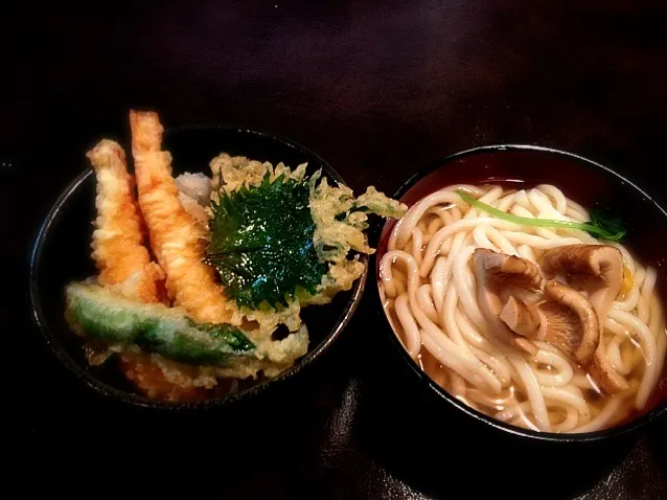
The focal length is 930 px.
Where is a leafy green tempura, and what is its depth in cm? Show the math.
Pixel: (285, 235)
Edges: (210, 231), (398, 217)
Apparent size = sqrt((398 - 210)^2 + (231 - 217)^2) = 189 px
Physical size ≈ 8.7 cm
Distance = focal length * physical size / apparent size = 930 * 8.7 / 189 = 42.8 cm
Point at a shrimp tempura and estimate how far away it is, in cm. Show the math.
Pixel: (174, 228)
Edges: (132, 111), (209, 322)
Apparent size = sqrt((209 - 132)^2 + (322 - 111)^2) = 225 px
Physical size ≈ 10.4 cm
Distance = focal length * physical size / apparent size = 930 * 10.4 / 225 = 43.0 cm
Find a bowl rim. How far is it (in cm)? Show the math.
Pixel: (160, 403)
Edges: (35, 321), (364, 255)
Apparent size = sqrt((364 - 35)^2 + (321 - 255)^2) = 336 px
Physical size ≈ 14.3 cm
Distance = focal length * physical size / apparent size = 930 * 14.3 / 336 = 39.6 cm
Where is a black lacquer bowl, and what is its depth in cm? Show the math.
Pixel: (77, 264)
Edges: (33, 301), (341, 182)
Apparent size = sqrt((341 - 33)^2 + (301 - 182)^2) = 330 px
Physical size ≈ 15.4 cm
Distance = focal length * physical size / apparent size = 930 * 15.4 / 330 = 43.4 cm
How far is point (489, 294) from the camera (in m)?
0.45
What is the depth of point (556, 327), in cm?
44.6
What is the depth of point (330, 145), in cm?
54.9
